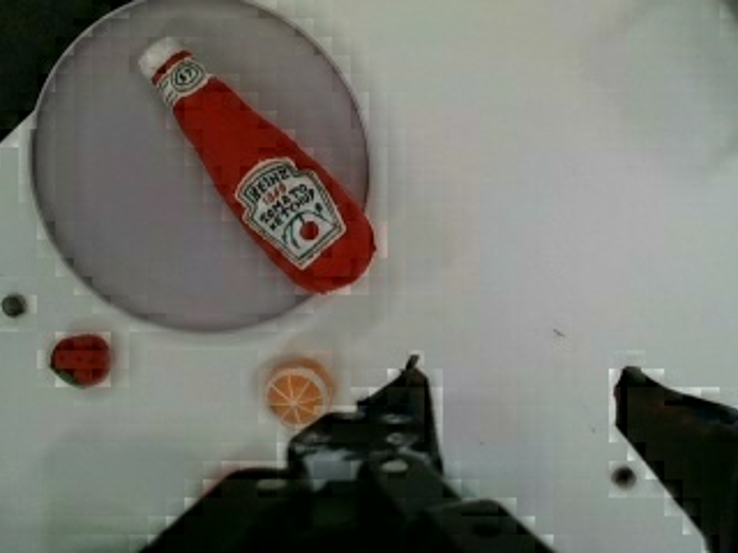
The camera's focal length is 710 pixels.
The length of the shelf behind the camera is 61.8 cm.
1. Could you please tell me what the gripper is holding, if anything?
The gripper doesn't appear to be holding anything between its jaws.
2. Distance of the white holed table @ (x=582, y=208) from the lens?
~0.538m
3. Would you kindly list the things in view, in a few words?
Ketchup bottle, round grey plate, strawberry, orange piece, black gripper
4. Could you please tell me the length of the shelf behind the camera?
The shelf behind the camera is 61.8 cm long.
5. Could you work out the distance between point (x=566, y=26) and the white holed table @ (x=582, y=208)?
~0.136m
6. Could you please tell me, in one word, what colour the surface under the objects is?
White
